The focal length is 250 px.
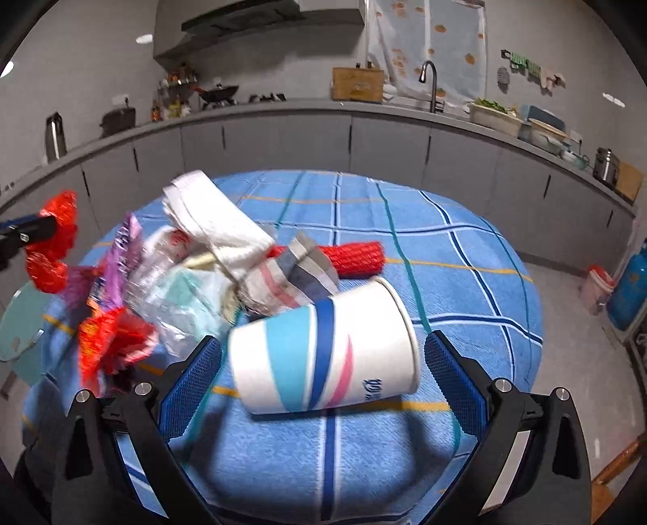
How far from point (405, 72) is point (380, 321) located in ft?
6.557

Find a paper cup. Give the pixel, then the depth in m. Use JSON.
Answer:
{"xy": [324, 360], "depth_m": 0.104}

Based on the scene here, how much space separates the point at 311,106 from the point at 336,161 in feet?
1.175

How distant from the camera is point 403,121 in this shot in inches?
43.69

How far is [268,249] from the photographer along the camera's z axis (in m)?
0.199

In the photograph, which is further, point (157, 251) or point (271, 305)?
point (157, 251)

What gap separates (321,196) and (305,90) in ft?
5.606

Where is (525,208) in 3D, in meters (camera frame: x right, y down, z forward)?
(1.264, -0.350, 1.125)

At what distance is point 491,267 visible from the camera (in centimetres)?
24.0

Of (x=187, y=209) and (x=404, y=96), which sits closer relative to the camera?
(x=187, y=209)

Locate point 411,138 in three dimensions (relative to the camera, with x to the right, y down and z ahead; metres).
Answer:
(0.490, -0.676, 1.152)

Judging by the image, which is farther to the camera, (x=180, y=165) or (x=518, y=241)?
(x=180, y=165)

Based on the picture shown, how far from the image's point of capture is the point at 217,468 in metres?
0.090

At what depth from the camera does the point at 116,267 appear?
0.159 m

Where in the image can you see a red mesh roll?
[356, 259]

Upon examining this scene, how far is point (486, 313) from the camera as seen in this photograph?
18.6 centimetres

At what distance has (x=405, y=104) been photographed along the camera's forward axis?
1.481 metres

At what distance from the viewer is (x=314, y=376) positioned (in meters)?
0.102

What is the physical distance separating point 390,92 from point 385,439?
1969 millimetres
